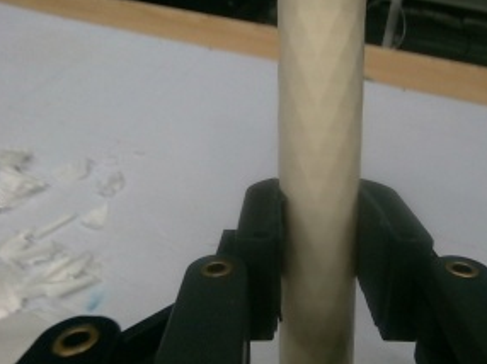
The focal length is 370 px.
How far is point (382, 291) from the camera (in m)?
0.080
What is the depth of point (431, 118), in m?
0.309
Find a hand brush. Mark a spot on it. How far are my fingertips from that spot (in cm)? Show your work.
Where the fingertips would meet: pixel (316, 222), depth ≈ 11.2 cm
Hand brush: pixel (319, 125), depth ≈ 8.7 cm
Forward = object depth - fingertip depth = 8.7 - 11.2 = -2.5 cm
Right of the fingertips ≈ -0.1 cm
Down from the fingertips ≈ -2.4 cm
Distance = sqrt(forward^2 + right^2 + down^2) = sqrt((-2.5)^2 + (-0.1)^2 + (-2.4)^2) = 3.5 cm
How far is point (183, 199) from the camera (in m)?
0.259
